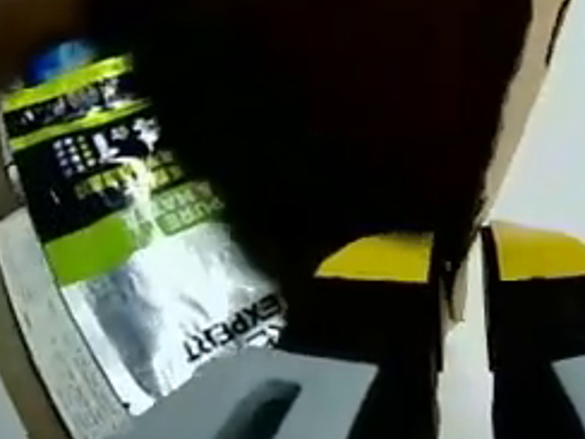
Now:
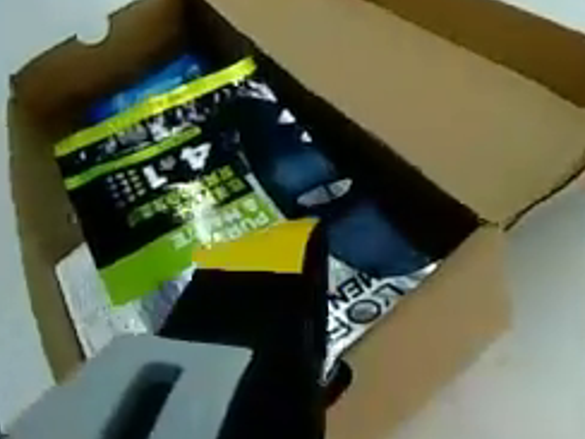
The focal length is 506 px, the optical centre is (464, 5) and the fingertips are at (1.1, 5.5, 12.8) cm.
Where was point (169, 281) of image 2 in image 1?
[119, 264]
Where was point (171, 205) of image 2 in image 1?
[122, 180]
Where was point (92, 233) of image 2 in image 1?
[36, 201]
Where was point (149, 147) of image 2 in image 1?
[101, 113]
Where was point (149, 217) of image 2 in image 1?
[99, 190]
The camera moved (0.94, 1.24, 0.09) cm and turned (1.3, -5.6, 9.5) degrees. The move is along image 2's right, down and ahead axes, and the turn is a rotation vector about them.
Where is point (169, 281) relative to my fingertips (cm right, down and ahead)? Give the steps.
Same point in image 1: (119, 264)
Lens distortion: too large to triangulate
Estimated depth: about 13.8 cm
Right of the camera: about -10.5 cm
Down from the camera: about 9.9 cm
From the fingertips = (right, down, depth) - fingertips = (-10.5, 9.9, 13.8) - (1.1, 5.5, 12.8) = (-11.6, 4.4, 1.0) cm
Between the fingers? no
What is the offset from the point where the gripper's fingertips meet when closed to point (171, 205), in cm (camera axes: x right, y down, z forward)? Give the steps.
Same point in image 1: (122, 180)
Lens distortion: too large to triangulate
Estimated depth: about 16.6 cm
Right of the camera: about -11.7 cm
Down from the camera: about 8.0 cm
From the fingertips = (right, down, depth) - fingertips = (-11.7, 8.0, 16.6) - (1.1, 5.5, 12.8) = (-12.8, 2.5, 3.8) cm
Between the fingers? no
